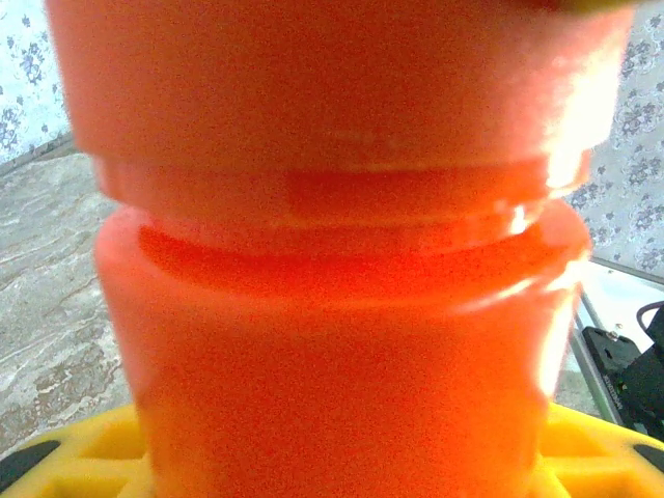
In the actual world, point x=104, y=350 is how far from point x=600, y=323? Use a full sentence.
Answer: As the crow flies, point x=104, y=350 to point x=600, y=323 is 597mm.
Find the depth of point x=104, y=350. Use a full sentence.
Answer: The range from the camera to point x=104, y=350 is 330mm.
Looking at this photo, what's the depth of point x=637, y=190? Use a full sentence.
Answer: The range from the camera to point x=637, y=190 is 638mm.
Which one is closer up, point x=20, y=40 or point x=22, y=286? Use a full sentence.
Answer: Between point x=20, y=40 and point x=22, y=286, the one more in the foreground is point x=22, y=286.
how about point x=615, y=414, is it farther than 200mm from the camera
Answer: yes
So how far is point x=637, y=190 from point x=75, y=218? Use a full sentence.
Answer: Measured point to point, point x=637, y=190 and point x=75, y=218 are 790mm apart.
